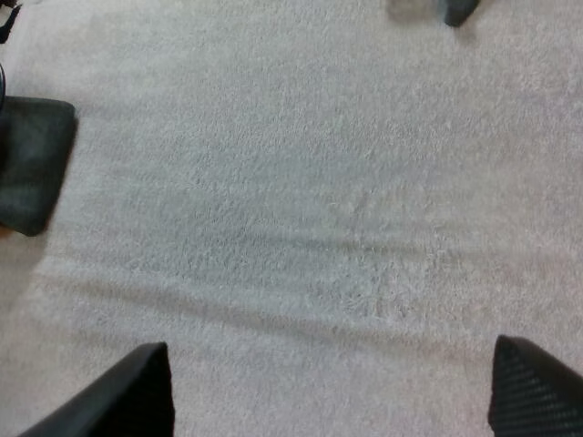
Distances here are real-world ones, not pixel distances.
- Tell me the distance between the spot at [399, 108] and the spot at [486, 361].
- 21.6 centimeters
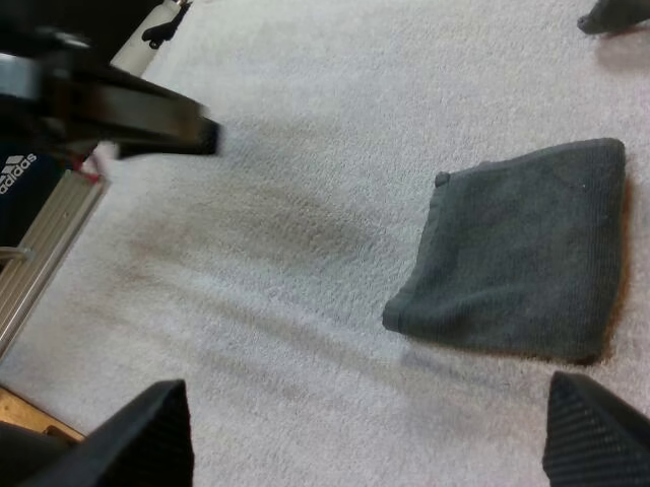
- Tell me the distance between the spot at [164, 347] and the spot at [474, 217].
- 30.0 centimeters
